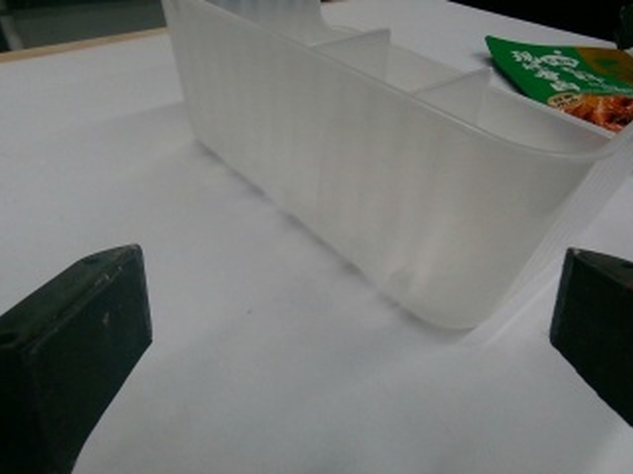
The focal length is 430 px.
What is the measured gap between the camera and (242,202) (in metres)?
0.238

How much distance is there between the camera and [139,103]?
1.042 feet

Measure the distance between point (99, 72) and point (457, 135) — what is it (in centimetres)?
33.8

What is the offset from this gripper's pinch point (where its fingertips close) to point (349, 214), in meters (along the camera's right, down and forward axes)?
(0.006, -0.017, 0.071)

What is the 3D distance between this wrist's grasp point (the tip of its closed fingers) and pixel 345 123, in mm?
67

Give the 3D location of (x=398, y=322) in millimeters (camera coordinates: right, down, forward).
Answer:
(35, 37, 184)

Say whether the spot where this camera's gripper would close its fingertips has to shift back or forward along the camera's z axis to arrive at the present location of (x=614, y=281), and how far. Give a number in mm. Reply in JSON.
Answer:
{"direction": "back", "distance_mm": 37}

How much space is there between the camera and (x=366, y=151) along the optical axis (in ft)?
0.516

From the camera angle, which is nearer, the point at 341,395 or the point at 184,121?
the point at 341,395

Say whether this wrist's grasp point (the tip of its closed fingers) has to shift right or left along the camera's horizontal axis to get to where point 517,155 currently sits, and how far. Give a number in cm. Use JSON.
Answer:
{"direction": "right", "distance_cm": 4.6}

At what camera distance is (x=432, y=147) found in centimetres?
13.4

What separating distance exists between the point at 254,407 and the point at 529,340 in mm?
117

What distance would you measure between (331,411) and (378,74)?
0.743 feet

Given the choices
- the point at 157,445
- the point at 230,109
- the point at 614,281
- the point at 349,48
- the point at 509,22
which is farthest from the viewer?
the point at 509,22

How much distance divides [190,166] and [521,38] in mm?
455

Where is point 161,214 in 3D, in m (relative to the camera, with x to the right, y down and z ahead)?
(-0.082, -0.012, 0.226)

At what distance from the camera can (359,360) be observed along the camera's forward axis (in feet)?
0.556

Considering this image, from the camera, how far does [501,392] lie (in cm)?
16.2

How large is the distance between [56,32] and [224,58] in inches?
62.31

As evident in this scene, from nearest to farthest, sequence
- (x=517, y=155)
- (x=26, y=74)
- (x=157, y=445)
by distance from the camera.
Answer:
(x=517, y=155) < (x=157, y=445) < (x=26, y=74)

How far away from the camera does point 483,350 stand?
0.176 meters

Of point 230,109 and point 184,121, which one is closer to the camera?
point 230,109

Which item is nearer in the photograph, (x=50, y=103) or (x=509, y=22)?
(x=50, y=103)

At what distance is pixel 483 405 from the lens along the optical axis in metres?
0.158

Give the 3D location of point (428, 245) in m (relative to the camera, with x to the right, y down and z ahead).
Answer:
(0.040, 0.003, 0.156)

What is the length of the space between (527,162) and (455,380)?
0.090 metres

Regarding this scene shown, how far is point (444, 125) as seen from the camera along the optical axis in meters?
0.127
